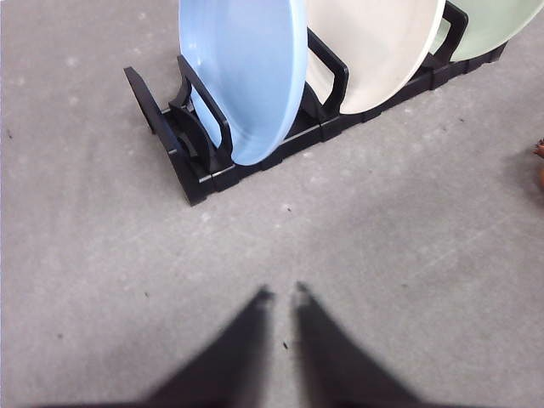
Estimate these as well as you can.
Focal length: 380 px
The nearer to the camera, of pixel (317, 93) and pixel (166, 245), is pixel (166, 245).
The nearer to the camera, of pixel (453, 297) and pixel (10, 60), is pixel (453, 297).
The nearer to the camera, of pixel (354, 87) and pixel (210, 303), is pixel (210, 303).
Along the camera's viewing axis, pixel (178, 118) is 16.2 inches out.
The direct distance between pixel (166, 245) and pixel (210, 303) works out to 2.8 inches.
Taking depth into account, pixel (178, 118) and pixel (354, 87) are 7.4 inches apart.
